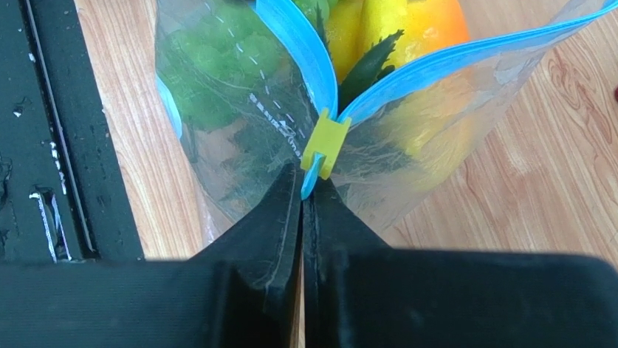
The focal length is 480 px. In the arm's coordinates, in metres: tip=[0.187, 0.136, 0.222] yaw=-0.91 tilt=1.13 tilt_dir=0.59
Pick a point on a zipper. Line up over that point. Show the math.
Zipper: at (295, 36)
Spot straight below the gripper: (299, 178)
Gap right in the image ≈ -0.004 m
Gap up in the image ≈ 0.035 m
Image right, in the arm's axes = (cos(yaw), sin(yaw)) = (cos(-0.91), sin(-0.91)) = (0.614, -0.790)
Image up, in the arm's axes = (-sin(yaw), cos(yaw)) = (0.790, 0.614)
Move = gap right × image right + gap up × image up = -0.004 × (0.614, -0.790) + 0.035 × (0.790, 0.614) = (0.025, 0.025) m
Goal = tip + move = (0.187, 0.136) + (0.025, 0.025) = (0.212, 0.161) m
Length of the move = √(0.025² + 0.025²) = 0.035 m
Lined up to begin with (within 0.02 m)? 0.035 ≥ 0.02, so no
